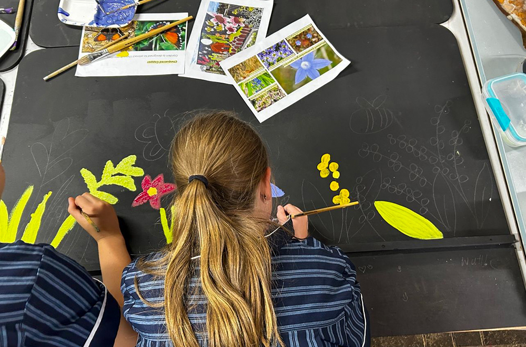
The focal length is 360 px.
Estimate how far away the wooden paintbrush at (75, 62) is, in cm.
101.3
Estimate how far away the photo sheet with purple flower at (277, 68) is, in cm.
101.0
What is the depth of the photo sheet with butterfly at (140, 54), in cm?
104.4
